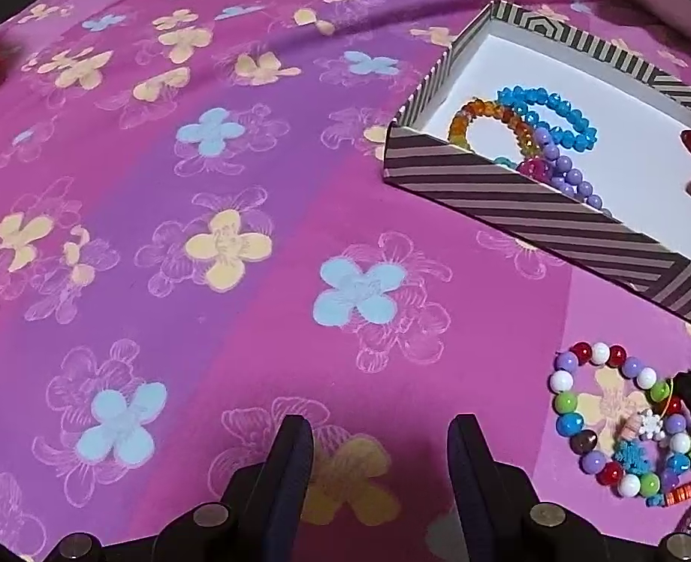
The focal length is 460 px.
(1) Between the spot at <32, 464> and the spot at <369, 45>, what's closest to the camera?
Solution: Closer: the spot at <32, 464>
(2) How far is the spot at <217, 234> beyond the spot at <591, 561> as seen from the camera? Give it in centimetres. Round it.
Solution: Just about 15cm.
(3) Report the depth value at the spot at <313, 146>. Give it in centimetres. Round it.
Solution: 25cm, roughly.
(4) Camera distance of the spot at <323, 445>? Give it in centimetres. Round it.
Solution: Roughly 16cm.
